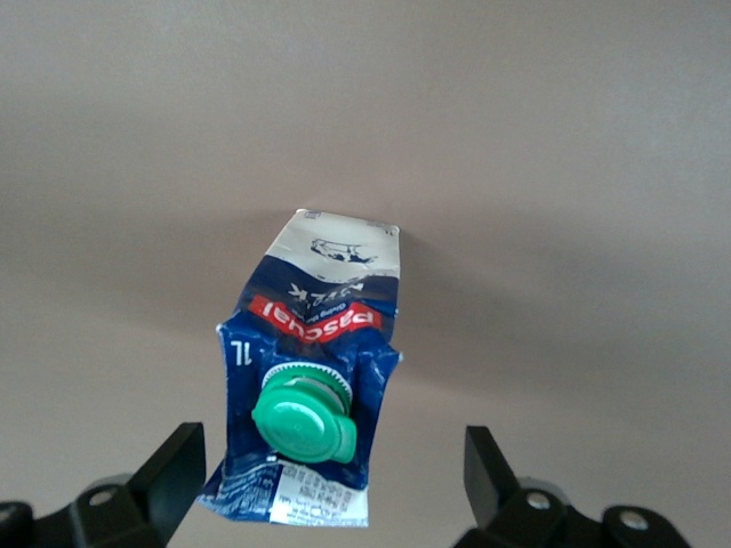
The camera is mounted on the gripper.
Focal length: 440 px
**Question:** Along the viewing direction, how far away is pixel (386, 185)?
A) 878 millimetres
B) 436 millimetres
C) 619 millimetres
D) 307 millimetres
**Answer:** D

**Question:** how about pixel (146, 386), is it farther than 200 millimetres from the camera
A) No
B) Yes
**Answer:** B

**Question:** depth from camera for pixel (605, 333)
A) 705 millimetres
B) 340 millimetres
**Answer:** B

**Question:** How far away does pixel (572, 251) sit from the point where this was shot?
A) 610 millimetres
B) 318 millimetres
**Answer:** B

